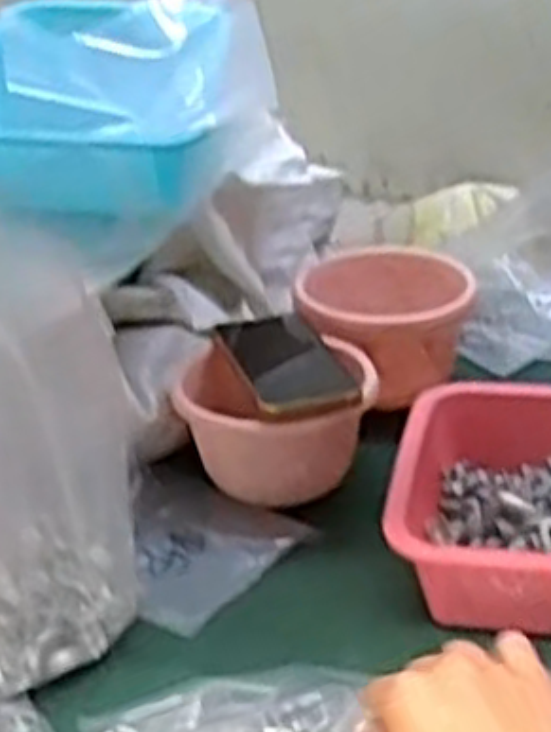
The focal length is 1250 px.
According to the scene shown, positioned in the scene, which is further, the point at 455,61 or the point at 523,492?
the point at 455,61

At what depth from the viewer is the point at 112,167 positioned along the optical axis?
916 millimetres

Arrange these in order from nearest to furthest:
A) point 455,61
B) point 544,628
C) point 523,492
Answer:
point 544,628, point 523,492, point 455,61

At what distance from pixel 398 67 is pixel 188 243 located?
1344 mm

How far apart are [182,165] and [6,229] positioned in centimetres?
13.6

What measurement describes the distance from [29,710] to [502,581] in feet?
0.980

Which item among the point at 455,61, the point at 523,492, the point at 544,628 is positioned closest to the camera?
the point at 544,628

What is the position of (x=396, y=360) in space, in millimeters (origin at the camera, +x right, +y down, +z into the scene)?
(98, -4, 1012)

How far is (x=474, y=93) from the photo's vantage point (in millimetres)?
2293

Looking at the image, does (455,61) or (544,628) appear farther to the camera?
(455,61)

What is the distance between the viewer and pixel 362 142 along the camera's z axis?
7.735ft

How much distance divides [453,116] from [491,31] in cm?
16.2

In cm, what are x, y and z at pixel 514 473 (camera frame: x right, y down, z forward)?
(17.4, 7.9, 90.1)

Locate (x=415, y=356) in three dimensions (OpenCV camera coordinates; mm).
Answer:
(114, -7, 1014)

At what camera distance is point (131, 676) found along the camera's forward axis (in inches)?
30.22

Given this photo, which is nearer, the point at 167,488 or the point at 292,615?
the point at 292,615

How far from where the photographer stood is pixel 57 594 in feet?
2.517

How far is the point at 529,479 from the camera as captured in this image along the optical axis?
89.2 cm

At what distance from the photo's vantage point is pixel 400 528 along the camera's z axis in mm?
754

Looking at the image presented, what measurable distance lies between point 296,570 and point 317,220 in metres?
0.460

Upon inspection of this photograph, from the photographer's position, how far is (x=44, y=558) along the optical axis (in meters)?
0.774

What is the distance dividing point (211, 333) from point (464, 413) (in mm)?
213

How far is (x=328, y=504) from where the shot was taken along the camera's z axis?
92.1 cm
